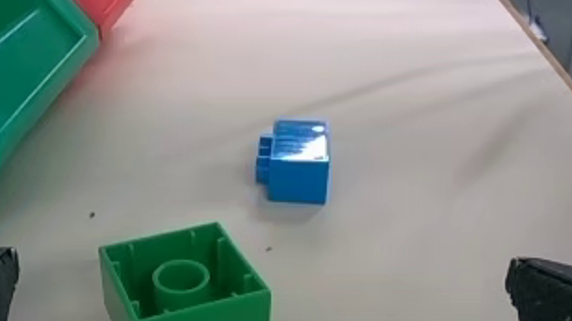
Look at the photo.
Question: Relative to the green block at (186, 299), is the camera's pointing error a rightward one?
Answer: yes

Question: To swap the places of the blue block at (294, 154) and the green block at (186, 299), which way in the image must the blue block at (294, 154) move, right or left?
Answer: left

